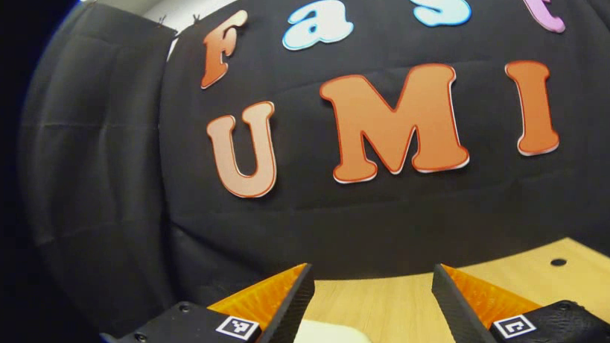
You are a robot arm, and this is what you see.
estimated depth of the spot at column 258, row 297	0.108 metres
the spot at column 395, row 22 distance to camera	0.511 metres
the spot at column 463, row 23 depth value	0.424 metres
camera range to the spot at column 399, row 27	0.510 metres
